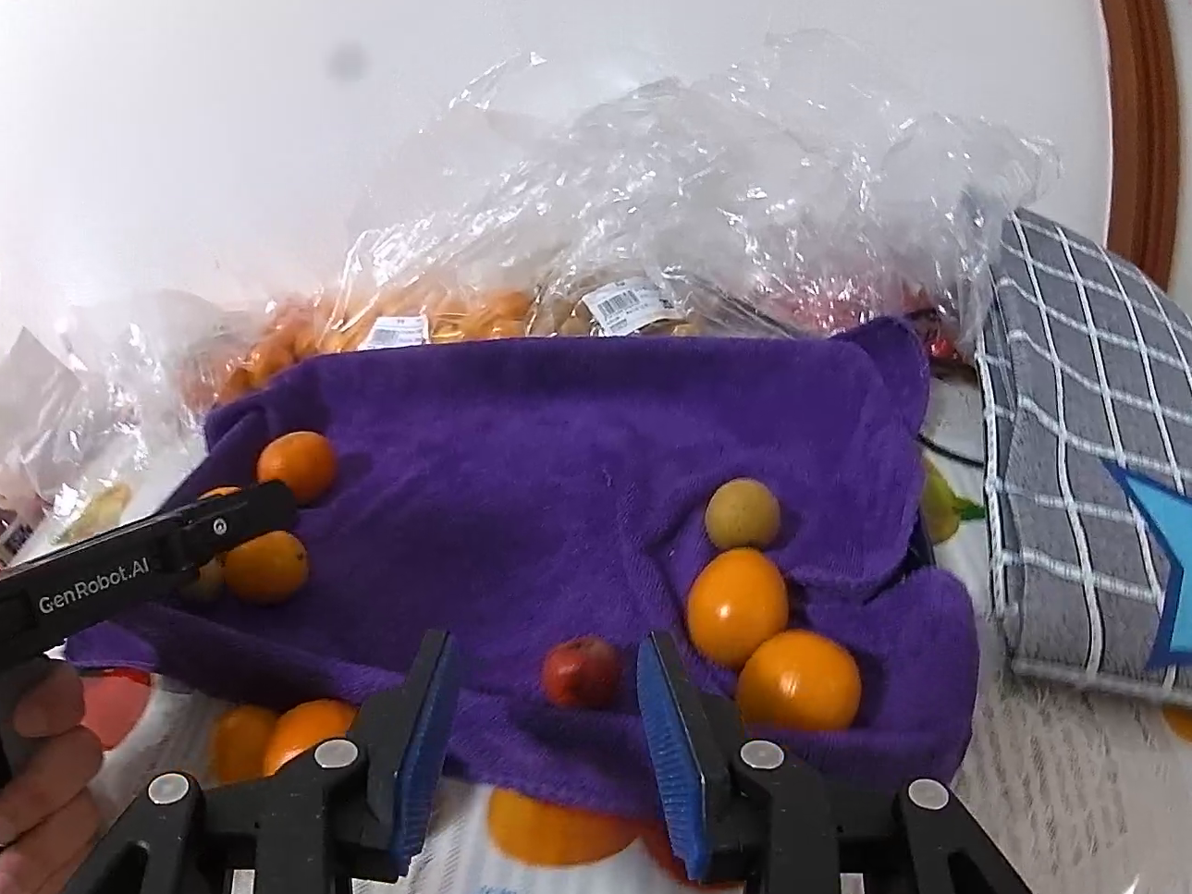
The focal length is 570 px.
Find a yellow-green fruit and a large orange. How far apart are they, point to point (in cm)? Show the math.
Yellow-green fruit: pixel (745, 508), depth ≈ 19.1 cm
Large orange: pixel (740, 596), depth ≈ 15.6 cm
Difference in the image plane ≈ 2.8 cm
Depth difference = 19.1 − 15.6 = 3.5 cm
Distance = √(difference in the image plane² + depth difference²) = √(2.8² + 3.5²) = 4.5 cm
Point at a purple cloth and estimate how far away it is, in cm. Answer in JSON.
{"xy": [519, 495], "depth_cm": 25.0}
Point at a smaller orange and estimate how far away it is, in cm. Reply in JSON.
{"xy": [303, 459], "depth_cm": 26.4}
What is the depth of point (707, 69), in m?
0.318
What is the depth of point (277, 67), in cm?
34.1
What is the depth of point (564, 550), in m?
0.219
